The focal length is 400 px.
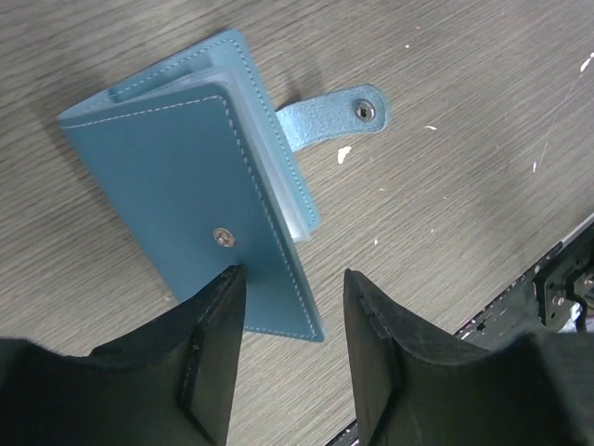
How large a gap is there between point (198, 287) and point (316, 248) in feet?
0.260

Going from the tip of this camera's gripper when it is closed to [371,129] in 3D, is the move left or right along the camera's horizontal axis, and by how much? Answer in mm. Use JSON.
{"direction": "right", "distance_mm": 37}

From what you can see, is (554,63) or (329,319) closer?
(329,319)

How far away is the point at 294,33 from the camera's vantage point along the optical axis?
7.21 inches

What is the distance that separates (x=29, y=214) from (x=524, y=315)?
394 millimetres

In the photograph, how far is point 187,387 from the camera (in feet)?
0.227

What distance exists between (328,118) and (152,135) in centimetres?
9.0

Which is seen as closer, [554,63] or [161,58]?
[161,58]

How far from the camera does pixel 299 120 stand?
0.190m

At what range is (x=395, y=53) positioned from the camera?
21.3 cm

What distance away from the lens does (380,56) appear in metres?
0.209

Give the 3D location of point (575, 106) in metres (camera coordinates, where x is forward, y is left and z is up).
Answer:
(0.311, -0.220, 0.092)

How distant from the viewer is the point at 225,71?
0.165 meters

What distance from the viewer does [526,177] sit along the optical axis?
308 mm

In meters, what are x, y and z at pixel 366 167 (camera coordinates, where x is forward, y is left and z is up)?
(0.227, -0.039, 0.031)

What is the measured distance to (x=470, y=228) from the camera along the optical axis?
292mm

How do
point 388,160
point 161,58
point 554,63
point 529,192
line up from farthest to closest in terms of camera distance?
point 529,192 > point 554,63 > point 388,160 > point 161,58

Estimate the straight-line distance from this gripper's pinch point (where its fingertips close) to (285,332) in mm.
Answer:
25

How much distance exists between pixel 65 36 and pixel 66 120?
0.030 meters

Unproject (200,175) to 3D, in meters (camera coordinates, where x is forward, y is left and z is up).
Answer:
(0.128, 0.031, 0.015)

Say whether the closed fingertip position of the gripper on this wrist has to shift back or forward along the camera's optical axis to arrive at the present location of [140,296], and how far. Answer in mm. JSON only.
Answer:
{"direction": "forward", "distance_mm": 36}

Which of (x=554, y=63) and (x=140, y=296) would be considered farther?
(x=554, y=63)

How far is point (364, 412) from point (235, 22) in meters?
0.155

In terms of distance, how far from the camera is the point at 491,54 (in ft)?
0.816

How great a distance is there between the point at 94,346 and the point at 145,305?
0.092 ft

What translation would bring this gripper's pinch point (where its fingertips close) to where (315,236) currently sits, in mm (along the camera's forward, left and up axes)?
(74, -12, 11)

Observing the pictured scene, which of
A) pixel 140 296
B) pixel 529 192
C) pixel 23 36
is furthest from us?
pixel 529 192
